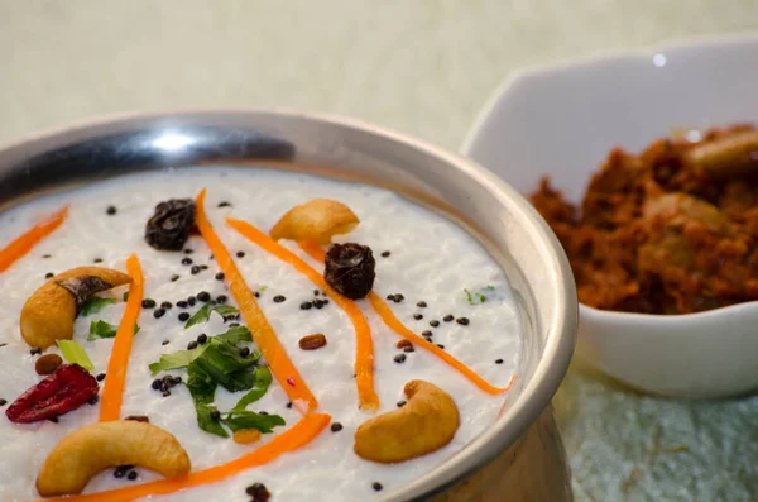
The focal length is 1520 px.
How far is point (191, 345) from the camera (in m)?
0.276
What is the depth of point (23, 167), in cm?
32.8
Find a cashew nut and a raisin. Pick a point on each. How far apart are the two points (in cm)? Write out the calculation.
Cashew nut: pixel (109, 454), depth ≈ 24.5 cm
Raisin: pixel (350, 269), depth ≈ 28.2 cm
Offset across the image ≈ 4.8 cm
Depth offset = 28.2 − 24.5 = 3.7 cm
Straight-line distance = √(offset across the image² + depth offset²) = √(4.8² + 3.7²) = 6.1 cm
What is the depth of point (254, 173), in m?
0.338
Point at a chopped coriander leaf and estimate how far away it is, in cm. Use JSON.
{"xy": [226, 376], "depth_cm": 26.5}
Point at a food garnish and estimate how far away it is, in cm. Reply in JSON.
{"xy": [257, 319], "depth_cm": 27.9}
